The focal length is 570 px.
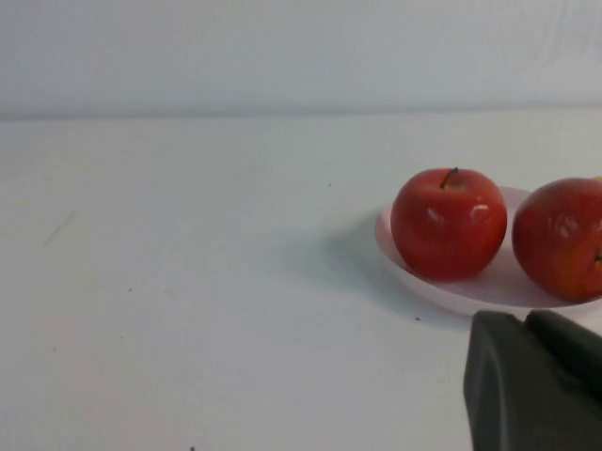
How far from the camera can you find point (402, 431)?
0.301 meters

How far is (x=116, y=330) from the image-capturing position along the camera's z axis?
0.381 m

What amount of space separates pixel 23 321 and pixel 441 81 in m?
0.590

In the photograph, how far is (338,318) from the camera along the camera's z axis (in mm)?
385

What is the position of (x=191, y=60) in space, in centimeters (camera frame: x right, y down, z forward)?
(-13.4, -21.9, 72.4)

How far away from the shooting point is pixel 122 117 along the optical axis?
76.8 cm

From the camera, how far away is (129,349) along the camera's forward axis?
0.363m

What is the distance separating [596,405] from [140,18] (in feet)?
2.335

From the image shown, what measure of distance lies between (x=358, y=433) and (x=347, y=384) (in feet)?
0.117

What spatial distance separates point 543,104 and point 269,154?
401mm

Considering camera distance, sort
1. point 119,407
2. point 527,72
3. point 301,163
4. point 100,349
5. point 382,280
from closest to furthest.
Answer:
point 119,407 → point 100,349 → point 382,280 → point 301,163 → point 527,72

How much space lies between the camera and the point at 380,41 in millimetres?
724

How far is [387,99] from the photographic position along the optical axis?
2.528ft

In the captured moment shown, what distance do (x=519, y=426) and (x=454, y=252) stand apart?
1.044 ft

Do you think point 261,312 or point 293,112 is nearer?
point 261,312

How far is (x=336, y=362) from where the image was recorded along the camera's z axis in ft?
1.141

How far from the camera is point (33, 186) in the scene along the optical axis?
59.2cm

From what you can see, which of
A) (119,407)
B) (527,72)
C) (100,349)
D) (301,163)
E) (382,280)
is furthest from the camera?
(527,72)

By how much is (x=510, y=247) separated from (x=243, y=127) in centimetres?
40.3

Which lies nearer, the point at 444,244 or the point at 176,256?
the point at 444,244

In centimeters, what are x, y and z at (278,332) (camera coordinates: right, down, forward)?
(-1.2, 6.6, 37.5)

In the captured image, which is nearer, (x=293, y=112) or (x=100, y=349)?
(x=100, y=349)

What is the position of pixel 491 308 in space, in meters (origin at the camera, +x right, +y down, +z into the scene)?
(0.124, 0.048, 0.364)
